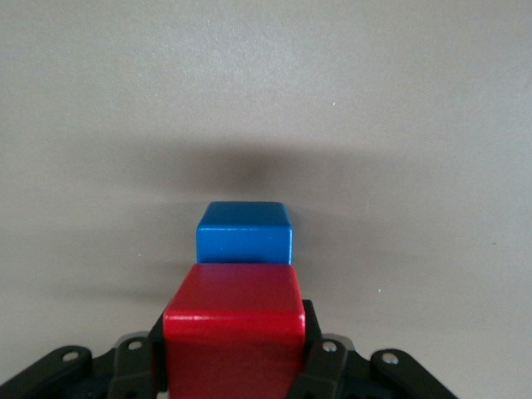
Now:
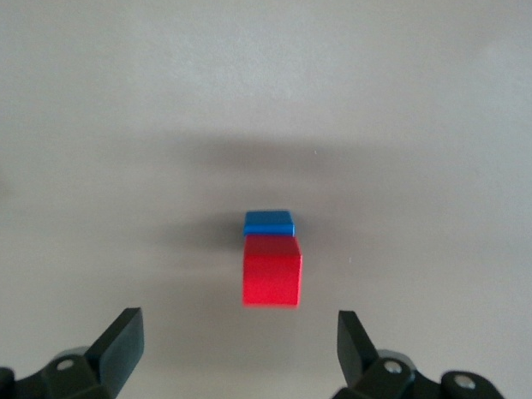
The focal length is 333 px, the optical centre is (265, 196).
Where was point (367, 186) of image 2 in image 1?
[416, 170]
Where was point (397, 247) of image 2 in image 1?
[455, 275]
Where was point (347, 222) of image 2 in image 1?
[378, 230]
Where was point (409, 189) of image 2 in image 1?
[486, 180]
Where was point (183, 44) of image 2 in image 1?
out of view
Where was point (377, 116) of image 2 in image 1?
[443, 48]
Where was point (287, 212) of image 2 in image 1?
[279, 206]
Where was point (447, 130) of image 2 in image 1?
out of view
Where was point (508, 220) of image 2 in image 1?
out of view
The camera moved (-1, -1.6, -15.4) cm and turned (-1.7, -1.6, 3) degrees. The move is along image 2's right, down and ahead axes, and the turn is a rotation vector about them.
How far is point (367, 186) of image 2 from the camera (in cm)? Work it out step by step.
Match in image 1: (416, 170)
Lens distortion: small
Without the rotation = (416, 170) rotated by (1.7, 1.6, -3) degrees = (426, 151)
Disparity in x = 426 − 367 = 59 px
Pixels from centre = 426 − 265 = 161 px
Depth = (focal length × move right − pixels from centre × move ahead) ÷ disparity = (333 × (-1) − 161 × (-15.4)) ÷ 59 = (-333 − (-2479.4)) ÷ 59 = 2146.4 ÷ 59 = 36.4 cm
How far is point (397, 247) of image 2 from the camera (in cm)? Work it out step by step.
Match in image 1: (455, 275)
Lens distortion: small
Without the rotation = (455, 275) rotated by (1.7, 1.6, -3) degrees = (470, 255)
Disparity in x = 470 − 397 = 73 px
Pixels from centre = 470 − 265 = 205 px
Depth = (focal length × move right − pixels from centre × move ahead) ÷ disparity = (333 × (-1) − 205 × (-15.4)) ÷ 73 = (-333 − (-3157)) ÷ 73 = 2824 ÷ 73 = 38.7 cm
